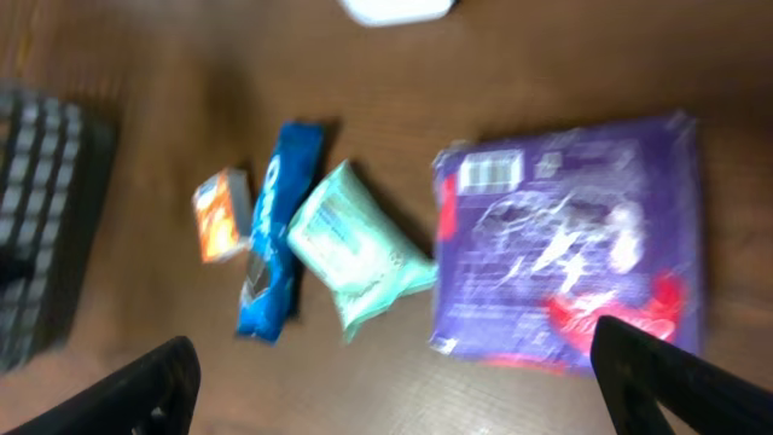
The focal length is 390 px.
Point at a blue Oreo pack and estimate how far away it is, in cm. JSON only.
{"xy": [272, 273], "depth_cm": 31.9}
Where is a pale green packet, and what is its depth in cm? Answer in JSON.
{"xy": [347, 241], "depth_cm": 28.3}
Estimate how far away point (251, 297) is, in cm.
32.7
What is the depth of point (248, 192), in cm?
37.8
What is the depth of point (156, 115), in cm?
48.8
